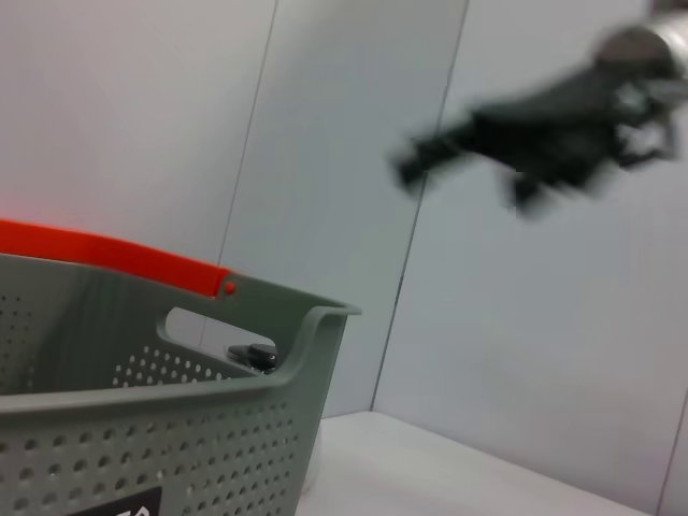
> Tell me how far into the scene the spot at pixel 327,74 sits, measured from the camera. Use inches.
28.3 in
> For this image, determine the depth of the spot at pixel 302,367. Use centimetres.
32.9 cm
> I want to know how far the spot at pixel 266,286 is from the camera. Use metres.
0.450 m
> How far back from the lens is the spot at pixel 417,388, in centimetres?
94.5 cm
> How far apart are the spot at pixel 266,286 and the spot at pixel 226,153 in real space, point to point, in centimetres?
21.4 cm
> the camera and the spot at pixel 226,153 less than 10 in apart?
no
